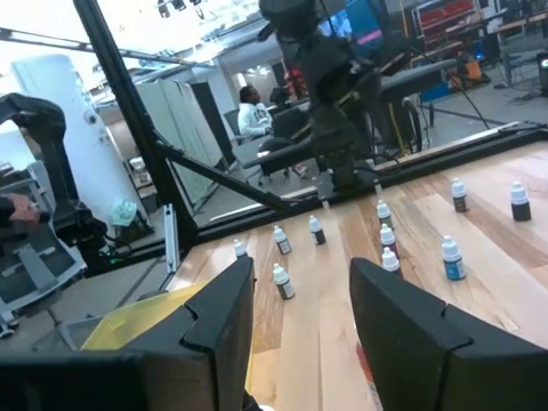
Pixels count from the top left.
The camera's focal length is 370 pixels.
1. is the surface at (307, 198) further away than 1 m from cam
no
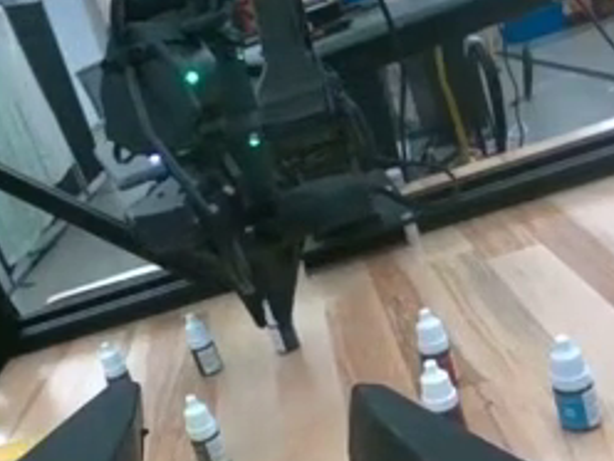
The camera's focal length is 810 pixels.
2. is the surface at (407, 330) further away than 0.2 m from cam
yes
